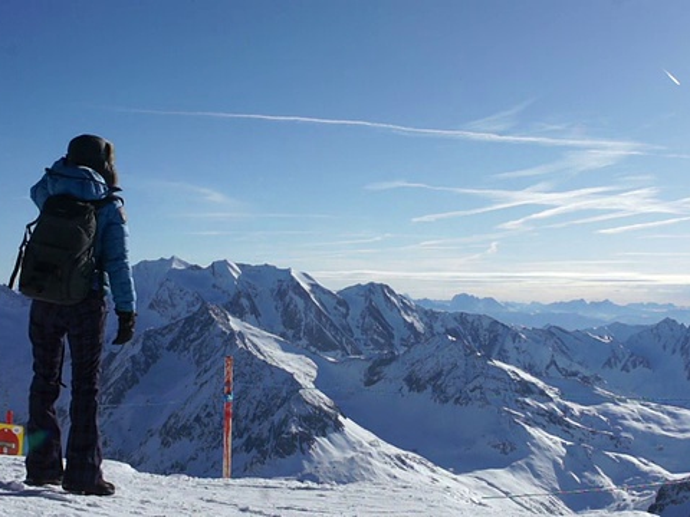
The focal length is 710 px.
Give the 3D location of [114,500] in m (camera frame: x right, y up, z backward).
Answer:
(-2.30, -2.42, -7.22)

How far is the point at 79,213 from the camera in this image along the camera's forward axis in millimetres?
6464

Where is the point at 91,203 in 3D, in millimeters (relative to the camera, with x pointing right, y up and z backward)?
(-2321, 507, -6627)

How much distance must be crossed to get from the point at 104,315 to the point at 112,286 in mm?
387

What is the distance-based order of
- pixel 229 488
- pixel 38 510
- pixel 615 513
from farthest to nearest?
pixel 615 513 > pixel 229 488 > pixel 38 510

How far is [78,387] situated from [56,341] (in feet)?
1.63

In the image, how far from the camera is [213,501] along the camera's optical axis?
8551 millimetres

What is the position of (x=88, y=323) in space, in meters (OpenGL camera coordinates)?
(-2.41, -0.61, -6.80)

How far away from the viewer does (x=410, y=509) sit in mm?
9865

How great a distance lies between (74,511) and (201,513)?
1.56 metres

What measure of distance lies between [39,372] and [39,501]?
3.90ft

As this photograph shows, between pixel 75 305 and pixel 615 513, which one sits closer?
pixel 75 305

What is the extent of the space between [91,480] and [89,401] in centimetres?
77

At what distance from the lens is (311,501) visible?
958cm

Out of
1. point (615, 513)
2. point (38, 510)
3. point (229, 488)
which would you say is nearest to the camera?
point (38, 510)

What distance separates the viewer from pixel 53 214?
641 cm

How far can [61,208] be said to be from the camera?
6438 mm

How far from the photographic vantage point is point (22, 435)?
619 inches

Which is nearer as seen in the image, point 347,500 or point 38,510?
point 38,510

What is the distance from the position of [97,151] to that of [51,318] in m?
1.64

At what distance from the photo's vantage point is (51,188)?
6.63 m

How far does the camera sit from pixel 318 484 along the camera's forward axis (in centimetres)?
1154

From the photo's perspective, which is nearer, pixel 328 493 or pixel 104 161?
pixel 104 161
